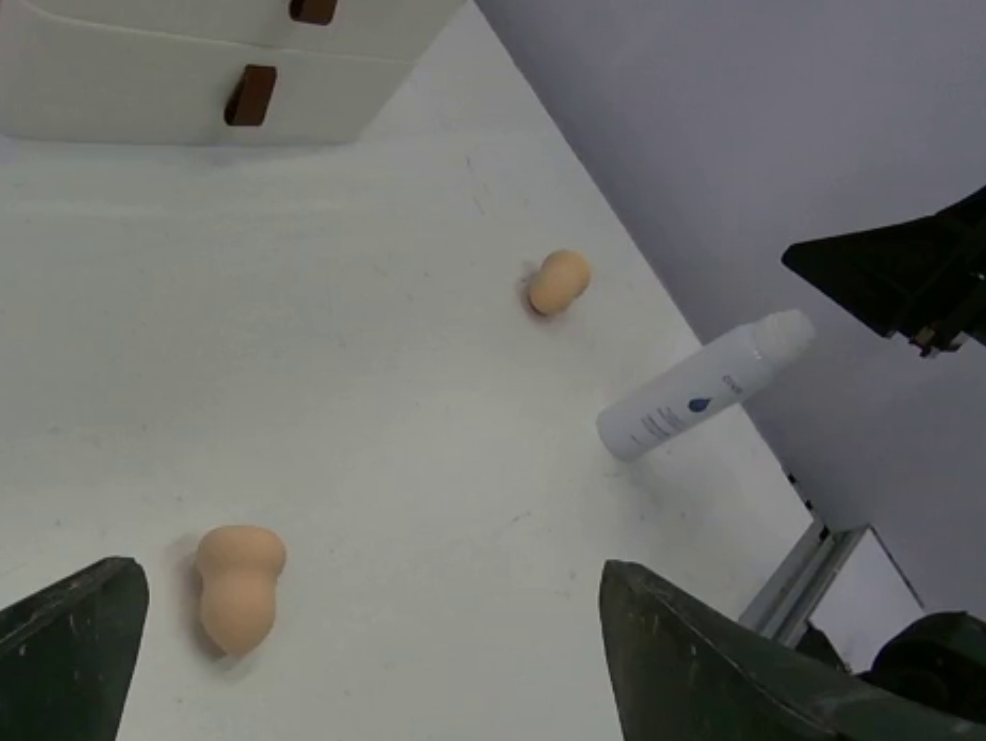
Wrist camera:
**Question:** Where is the white drawer box at pixel (60, 50) relative to the brown handle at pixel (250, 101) in the image, left or right?
Options: right | left
**Answer:** left

**Question:** In the displayed image, does the white drawer box at pixel (60, 50) lie down or up relative to the white tube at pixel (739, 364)?
Options: up | down
**Answer:** up

**Question:** Ignoring horizontal offset, is the white tube down or up from the brown handle in the frame?
Options: down | up
**Answer:** down

